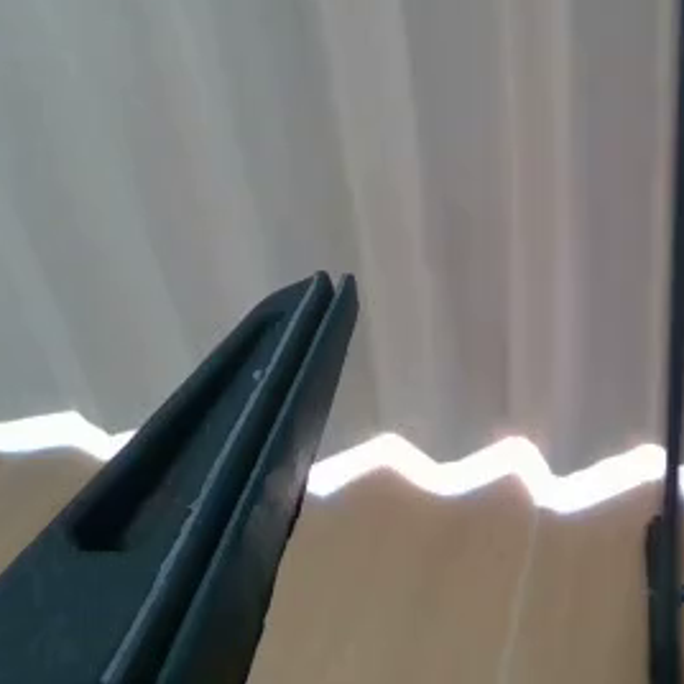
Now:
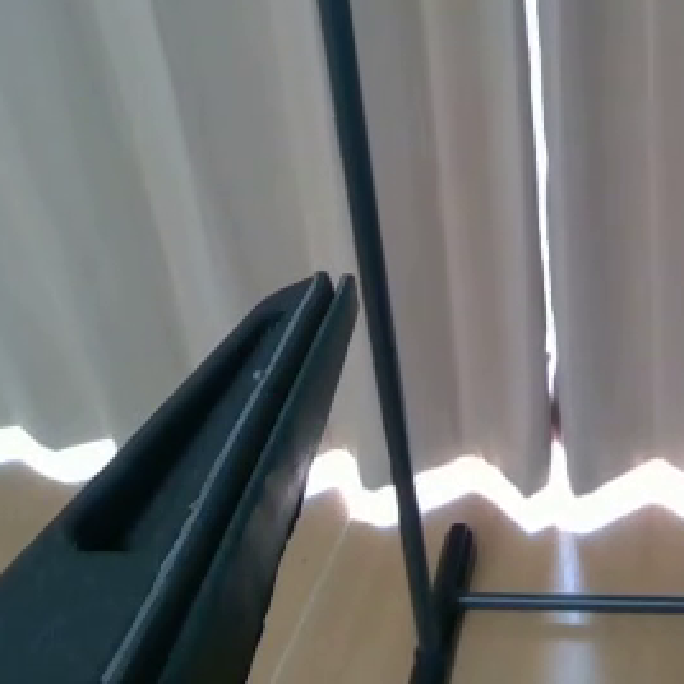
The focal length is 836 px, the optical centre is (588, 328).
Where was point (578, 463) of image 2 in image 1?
out of view
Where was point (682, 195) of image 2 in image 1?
out of view
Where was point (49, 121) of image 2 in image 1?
[259, 110]
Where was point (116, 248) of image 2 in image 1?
[310, 240]
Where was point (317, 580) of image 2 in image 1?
[520, 573]
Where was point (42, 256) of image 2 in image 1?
[231, 248]
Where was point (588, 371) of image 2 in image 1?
out of view
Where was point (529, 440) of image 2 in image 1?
out of view
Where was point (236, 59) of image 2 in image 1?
[462, 48]
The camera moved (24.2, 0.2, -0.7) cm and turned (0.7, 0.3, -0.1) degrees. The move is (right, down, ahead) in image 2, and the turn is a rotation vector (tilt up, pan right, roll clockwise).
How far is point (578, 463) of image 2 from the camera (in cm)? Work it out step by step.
Match in image 1: out of view, so can't triangulate
Depth ≈ 108.9 cm
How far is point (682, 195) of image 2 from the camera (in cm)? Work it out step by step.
Match in image 1: out of view, so can't triangulate
Depth ≈ 92.4 cm
